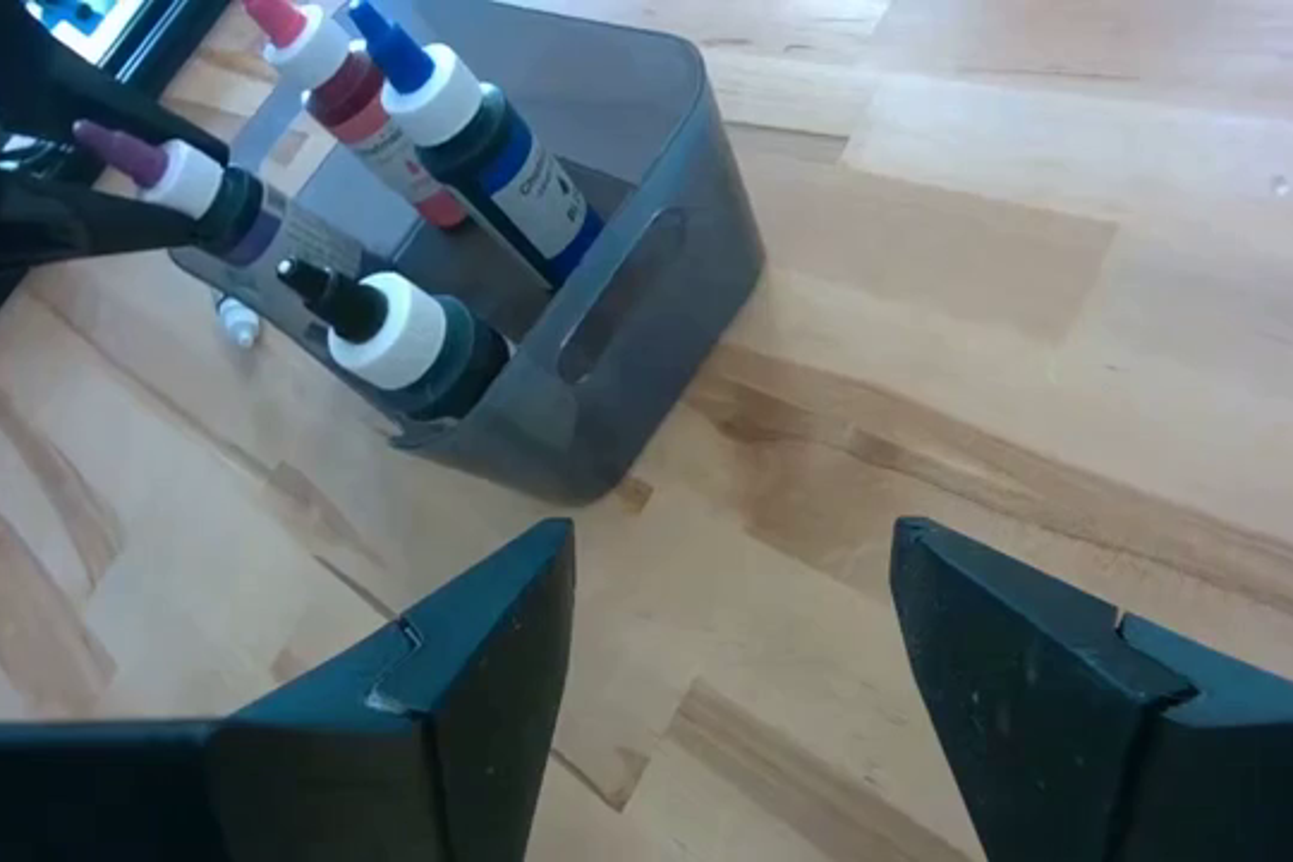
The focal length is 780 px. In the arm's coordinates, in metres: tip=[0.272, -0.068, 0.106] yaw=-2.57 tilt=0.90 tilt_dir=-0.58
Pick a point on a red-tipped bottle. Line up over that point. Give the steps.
Red-tipped bottle: pixel (310, 51)
Where the gripper would land: (921, 669)
Gap right in the image ≈ -0.161 m
Gap up in the image ≈ 0.203 m
Image right, in the arm's axes = (cos(yaw), sin(yaw)) = (cos(-2.57), sin(-2.57)) = (-0.841, -0.541)
Image up, in the arm's axes = (-sin(yaw), cos(yaw)) = (0.541, -0.841)
Move = gap right × image right + gap up × image up = -0.161 × (-0.841, -0.541) + 0.203 × (0.541, -0.841) = (0.245, -0.084) m
Goal = tip + move = (0.272, -0.068) + (0.245, -0.084) = (0.517, -0.152) m
Length of the move = √(0.245² + (-0.084)²) = 0.259 m
Lined up before moving (within 0.02 m)? 0.259 ≥ 0.02, so no
